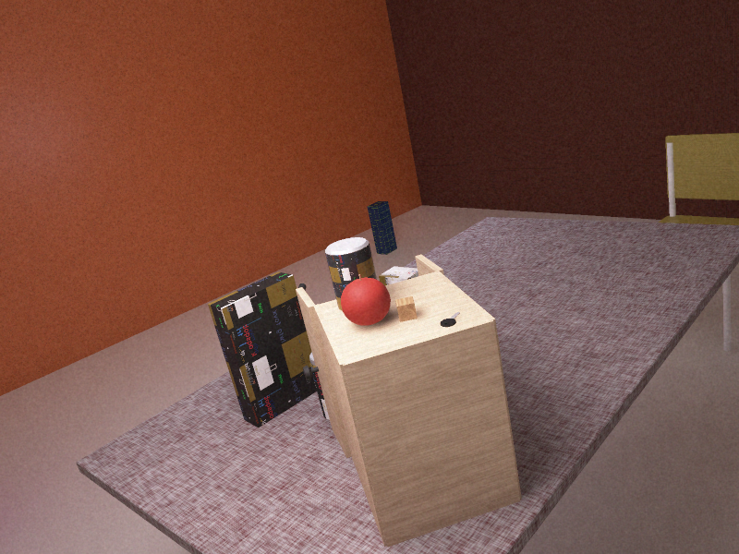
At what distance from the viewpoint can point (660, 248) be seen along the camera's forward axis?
187.4cm

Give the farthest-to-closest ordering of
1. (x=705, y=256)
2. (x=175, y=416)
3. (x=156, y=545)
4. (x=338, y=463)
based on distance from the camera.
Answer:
(x=156, y=545), (x=705, y=256), (x=175, y=416), (x=338, y=463)

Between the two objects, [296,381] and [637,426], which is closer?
[296,381]

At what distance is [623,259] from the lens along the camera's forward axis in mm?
1853

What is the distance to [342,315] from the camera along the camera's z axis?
3.425 ft

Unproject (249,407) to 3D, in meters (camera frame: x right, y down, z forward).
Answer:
(-0.263, 0.287, 1.383)

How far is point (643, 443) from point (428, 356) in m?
1.710

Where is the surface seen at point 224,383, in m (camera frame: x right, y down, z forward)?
(-0.376, 0.276, 1.627)

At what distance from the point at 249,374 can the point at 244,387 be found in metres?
0.031

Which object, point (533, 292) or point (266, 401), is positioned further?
point (533, 292)

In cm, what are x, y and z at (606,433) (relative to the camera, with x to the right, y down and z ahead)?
(43.8, 29.0, 116.6)

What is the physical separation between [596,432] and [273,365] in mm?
679

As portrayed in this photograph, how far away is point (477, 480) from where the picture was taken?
0.990 meters

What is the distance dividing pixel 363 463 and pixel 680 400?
1.955m

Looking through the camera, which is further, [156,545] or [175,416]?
[156,545]

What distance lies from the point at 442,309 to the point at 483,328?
0.091 meters

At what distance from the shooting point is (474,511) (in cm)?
100.7

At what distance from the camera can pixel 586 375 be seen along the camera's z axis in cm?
132.5

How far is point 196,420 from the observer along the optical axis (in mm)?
1478

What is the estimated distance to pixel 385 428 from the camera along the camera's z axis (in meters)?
0.923

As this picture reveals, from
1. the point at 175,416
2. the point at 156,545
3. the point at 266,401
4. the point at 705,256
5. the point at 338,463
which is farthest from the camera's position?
the point at 156,545

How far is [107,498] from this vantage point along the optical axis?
2624 mm

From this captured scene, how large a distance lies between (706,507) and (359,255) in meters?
1.596
